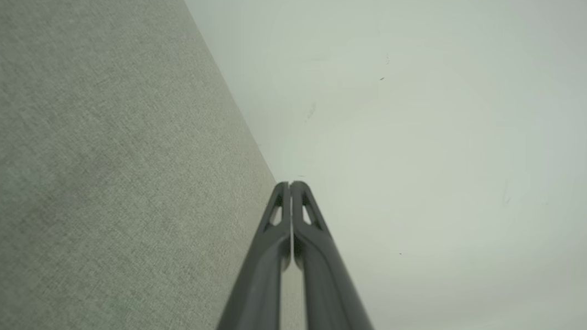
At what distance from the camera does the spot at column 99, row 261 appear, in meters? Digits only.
0.143
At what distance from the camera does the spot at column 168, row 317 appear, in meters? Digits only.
0.173
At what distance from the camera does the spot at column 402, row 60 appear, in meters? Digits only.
0.472
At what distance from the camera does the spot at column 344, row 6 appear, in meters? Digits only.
0.443
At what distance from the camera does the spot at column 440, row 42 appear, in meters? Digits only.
0.449
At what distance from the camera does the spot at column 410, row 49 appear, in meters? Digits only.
0.462
